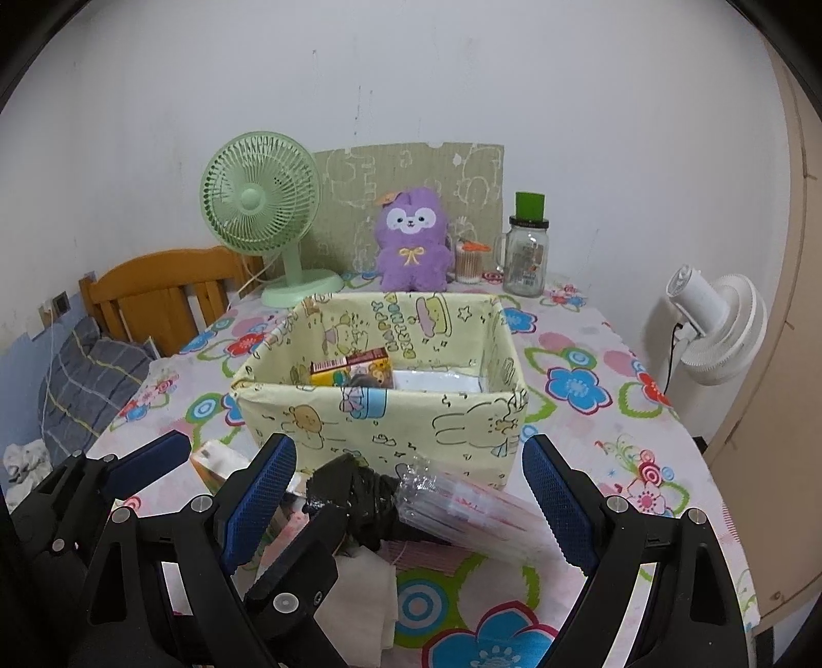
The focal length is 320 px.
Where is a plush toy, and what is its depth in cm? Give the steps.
Position in the image: (415, 258)
Edge pixels: (377, 242), (445, 238)
Size in pixels = √((445 - 377)² + (242 - 238)²) = 68 px
Actual size ≈ 12.5 cm
Distance from the camera = focal length × actual size / size in pixels = 320 × 12.5 / 68 = 58.8 cm
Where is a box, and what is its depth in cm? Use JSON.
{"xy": [458, 332], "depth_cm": 31.1}
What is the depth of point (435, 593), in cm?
15.7
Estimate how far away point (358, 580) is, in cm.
14.7
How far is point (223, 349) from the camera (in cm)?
43.4
